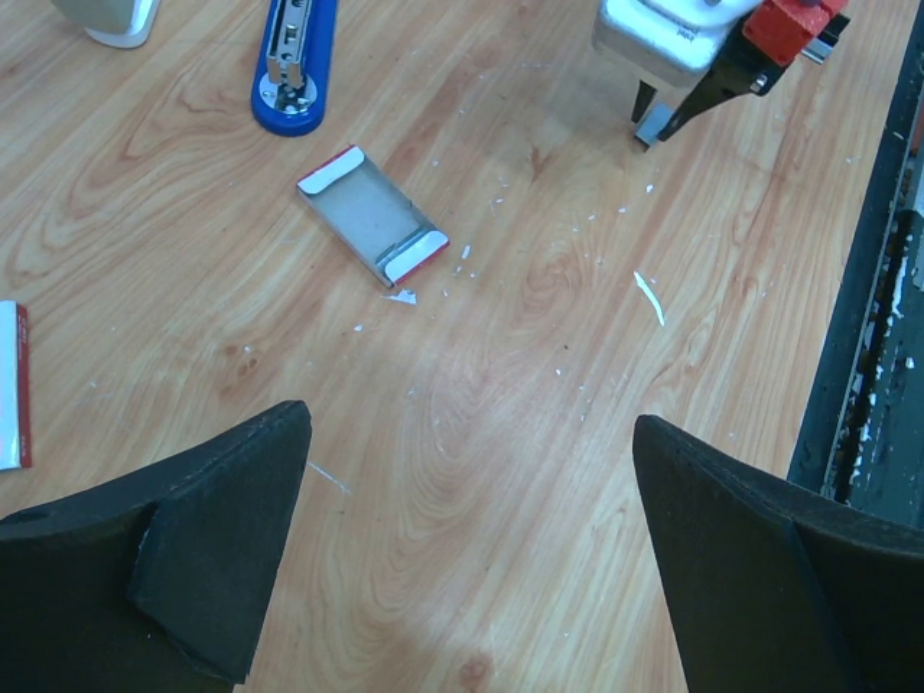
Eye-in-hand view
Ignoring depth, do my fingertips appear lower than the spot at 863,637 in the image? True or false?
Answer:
false
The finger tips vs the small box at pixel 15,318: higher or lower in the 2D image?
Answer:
lower
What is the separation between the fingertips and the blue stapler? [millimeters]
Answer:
212 millimetres
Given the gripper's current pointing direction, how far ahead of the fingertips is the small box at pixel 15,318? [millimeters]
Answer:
70 millimetres
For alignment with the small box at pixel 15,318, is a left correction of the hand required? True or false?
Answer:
true
